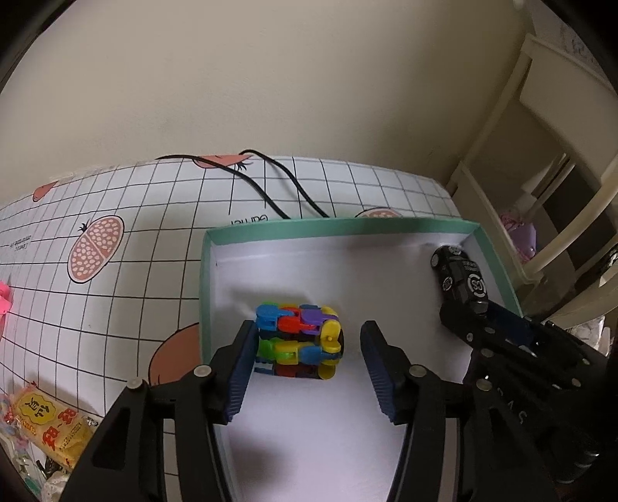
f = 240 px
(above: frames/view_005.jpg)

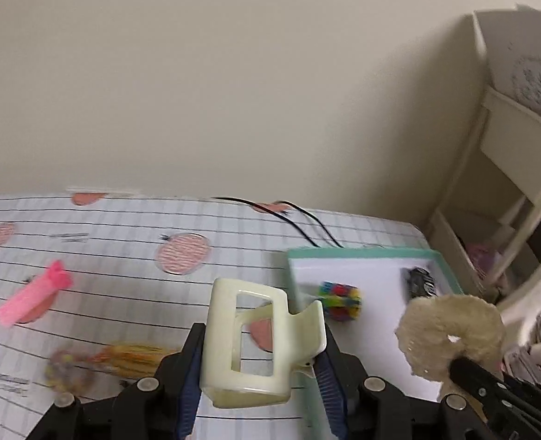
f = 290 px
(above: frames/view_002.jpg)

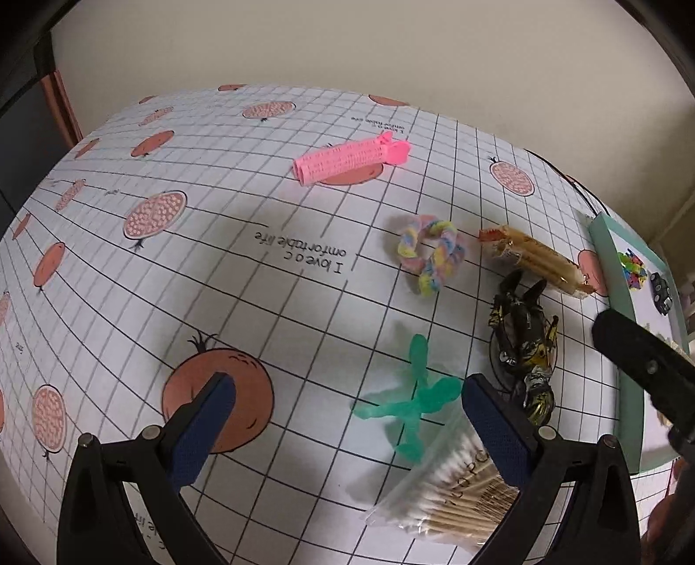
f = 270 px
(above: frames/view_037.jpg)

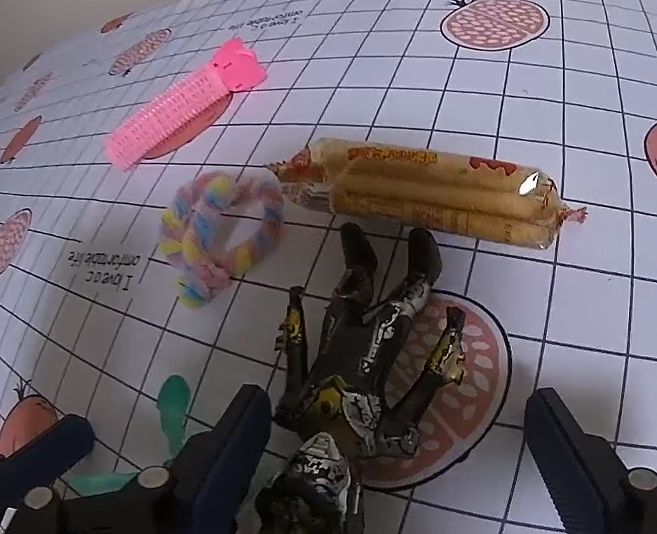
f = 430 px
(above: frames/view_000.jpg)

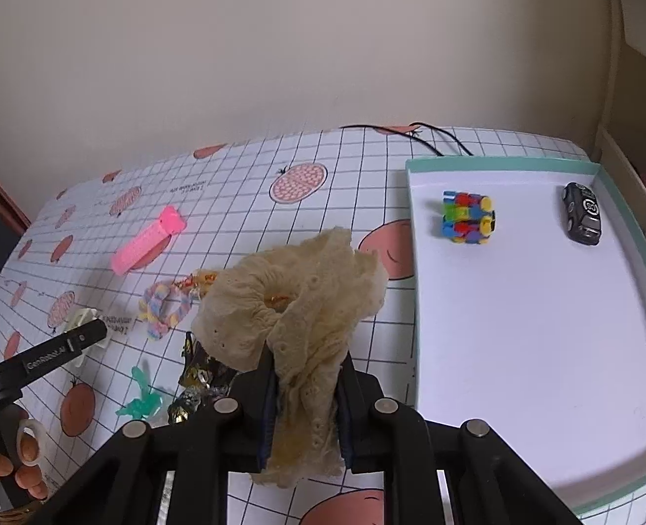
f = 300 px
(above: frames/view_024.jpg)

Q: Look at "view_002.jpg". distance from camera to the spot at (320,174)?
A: 18.9 inches
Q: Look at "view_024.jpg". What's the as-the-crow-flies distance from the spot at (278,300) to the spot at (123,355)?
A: 8.9 inches
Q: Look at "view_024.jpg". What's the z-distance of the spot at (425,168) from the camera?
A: 10.4 inches
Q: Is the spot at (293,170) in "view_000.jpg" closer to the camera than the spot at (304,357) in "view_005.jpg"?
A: No
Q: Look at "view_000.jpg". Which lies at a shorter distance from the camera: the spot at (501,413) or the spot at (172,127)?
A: The spot at (501,413)
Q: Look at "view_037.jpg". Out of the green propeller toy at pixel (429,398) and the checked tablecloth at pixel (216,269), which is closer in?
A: The green propeller toy
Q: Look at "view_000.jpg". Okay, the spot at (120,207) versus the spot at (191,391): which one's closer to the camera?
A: The spot at (191,391)
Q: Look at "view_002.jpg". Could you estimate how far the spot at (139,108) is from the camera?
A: 15.2 inches
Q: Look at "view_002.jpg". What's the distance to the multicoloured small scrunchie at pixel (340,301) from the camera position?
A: 10.3 inches
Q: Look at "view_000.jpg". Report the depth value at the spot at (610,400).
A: 4.2 inches
